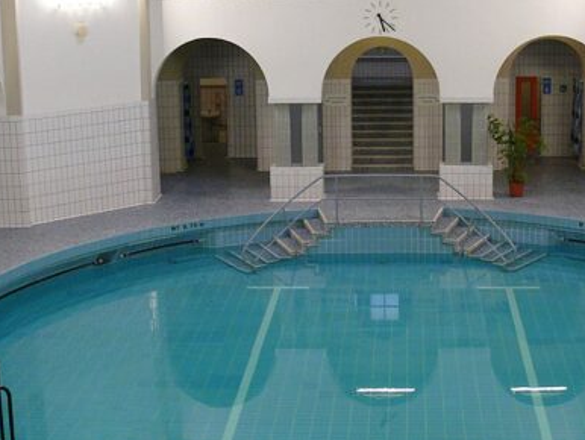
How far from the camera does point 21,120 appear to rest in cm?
1950

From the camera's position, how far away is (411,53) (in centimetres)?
2321

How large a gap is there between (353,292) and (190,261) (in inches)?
128

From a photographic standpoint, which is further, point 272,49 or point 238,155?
point 238,155

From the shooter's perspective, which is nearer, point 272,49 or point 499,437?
point 499,437

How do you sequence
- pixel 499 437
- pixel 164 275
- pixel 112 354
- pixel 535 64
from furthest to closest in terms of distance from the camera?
pixel 535 64, pixel 164 275, pixel 112 354, pixel 499 437

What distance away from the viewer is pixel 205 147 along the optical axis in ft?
86.5

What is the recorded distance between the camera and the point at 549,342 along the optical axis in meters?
14.9

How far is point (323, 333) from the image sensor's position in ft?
51.0

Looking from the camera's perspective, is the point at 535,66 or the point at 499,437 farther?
the point at 535,66

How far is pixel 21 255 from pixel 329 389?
6504 mm

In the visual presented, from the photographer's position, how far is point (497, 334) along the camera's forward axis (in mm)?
15291

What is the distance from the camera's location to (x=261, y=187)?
22740 millimetres

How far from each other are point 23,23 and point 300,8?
199 inches

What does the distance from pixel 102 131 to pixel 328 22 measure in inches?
182

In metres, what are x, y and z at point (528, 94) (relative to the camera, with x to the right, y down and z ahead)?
(5.36, -2.84, 25.33)

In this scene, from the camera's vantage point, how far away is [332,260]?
1909cm

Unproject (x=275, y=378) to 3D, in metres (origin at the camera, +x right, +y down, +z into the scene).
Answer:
(-0.21, 1.93, 13.97)

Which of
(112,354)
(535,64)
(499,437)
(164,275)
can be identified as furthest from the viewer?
(535,64)

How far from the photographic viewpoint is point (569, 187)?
22.1m

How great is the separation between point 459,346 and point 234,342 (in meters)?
3.01

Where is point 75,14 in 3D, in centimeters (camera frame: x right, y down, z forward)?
(-379, -360, 1997)

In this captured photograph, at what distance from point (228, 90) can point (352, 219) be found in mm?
6829
